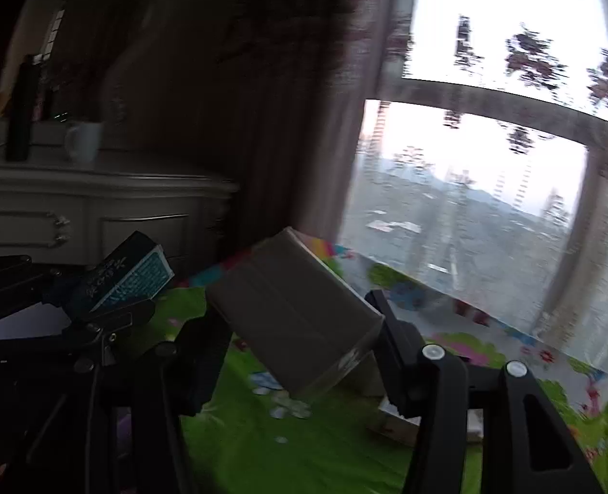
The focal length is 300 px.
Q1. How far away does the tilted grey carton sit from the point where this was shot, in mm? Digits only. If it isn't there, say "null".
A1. 85

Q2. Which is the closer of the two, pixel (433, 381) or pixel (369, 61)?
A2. pixel (433, 381)

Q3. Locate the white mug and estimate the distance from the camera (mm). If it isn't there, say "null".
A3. (84, 141), 458 millimeters

